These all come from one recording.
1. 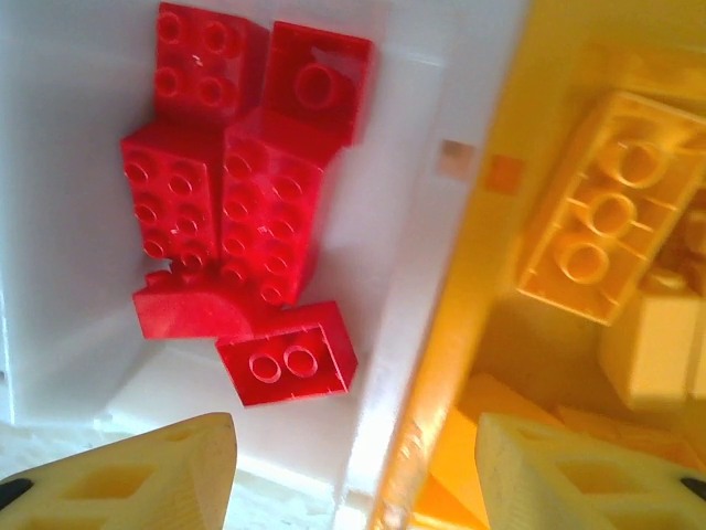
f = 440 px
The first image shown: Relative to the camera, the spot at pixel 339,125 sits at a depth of 0.14 m.
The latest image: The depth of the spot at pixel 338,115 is 0.14 m.
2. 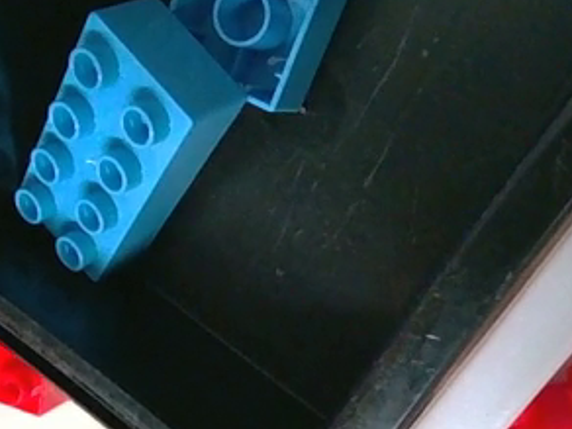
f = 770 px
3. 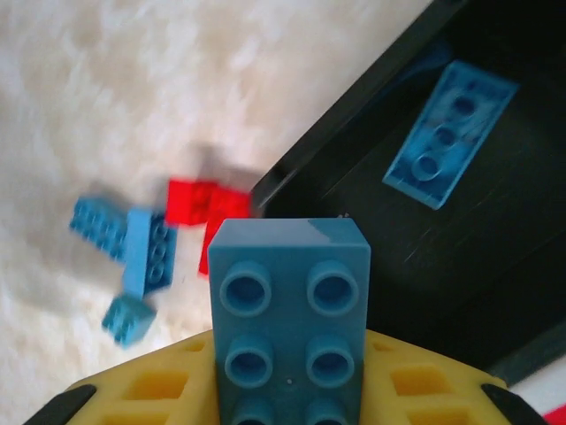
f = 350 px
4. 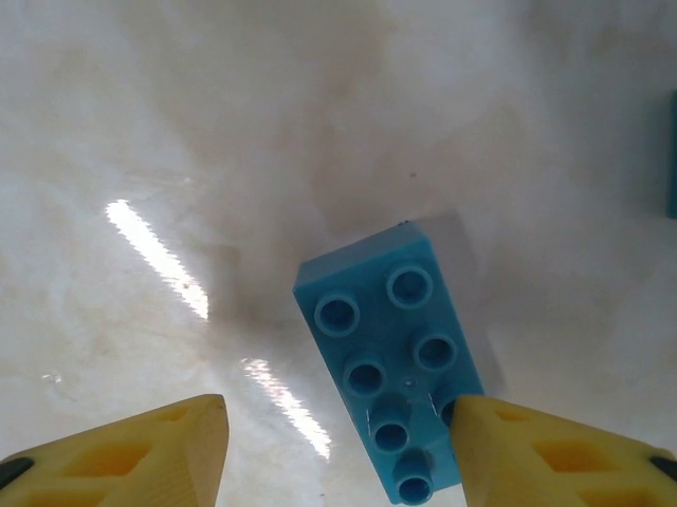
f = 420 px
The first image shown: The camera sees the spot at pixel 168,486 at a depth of 0.06 m.
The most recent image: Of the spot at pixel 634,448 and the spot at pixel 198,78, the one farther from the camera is the spot at pixel 198,78.
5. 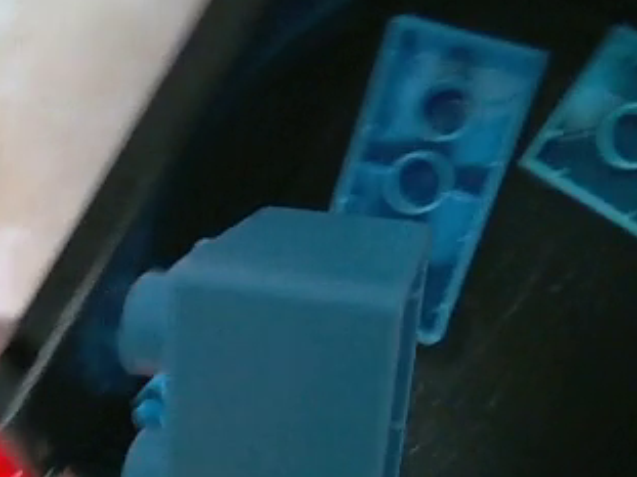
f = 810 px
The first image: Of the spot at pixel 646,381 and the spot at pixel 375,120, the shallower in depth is the spot at pixel 646,381.
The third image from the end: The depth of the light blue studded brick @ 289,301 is 0.07 m.
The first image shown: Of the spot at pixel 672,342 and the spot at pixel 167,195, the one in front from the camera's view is the spot at pixel 672,342.
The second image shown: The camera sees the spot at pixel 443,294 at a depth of 0.11 m.
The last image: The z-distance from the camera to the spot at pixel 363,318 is 0.07 m.
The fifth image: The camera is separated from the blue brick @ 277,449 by 0.07 m.
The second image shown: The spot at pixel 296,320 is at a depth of 0.20 m.
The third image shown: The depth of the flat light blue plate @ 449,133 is 0.17 m.
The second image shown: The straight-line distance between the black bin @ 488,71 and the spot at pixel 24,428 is 0.17 m.
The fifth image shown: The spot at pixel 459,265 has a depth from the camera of 0.18 m.
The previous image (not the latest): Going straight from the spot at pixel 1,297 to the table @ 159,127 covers 0.06 m.
